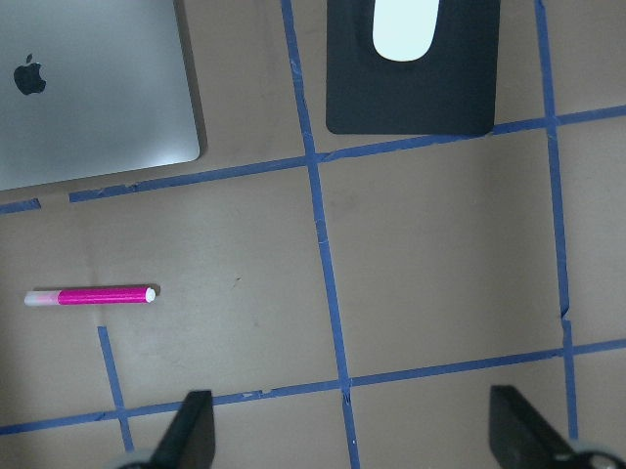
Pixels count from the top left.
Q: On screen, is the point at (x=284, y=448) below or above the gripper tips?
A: Below
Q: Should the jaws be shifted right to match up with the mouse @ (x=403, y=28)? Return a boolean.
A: True
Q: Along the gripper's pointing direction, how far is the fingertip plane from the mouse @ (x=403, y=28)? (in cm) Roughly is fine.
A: 29 centimetres
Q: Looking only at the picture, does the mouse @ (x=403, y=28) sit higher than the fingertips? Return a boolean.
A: True
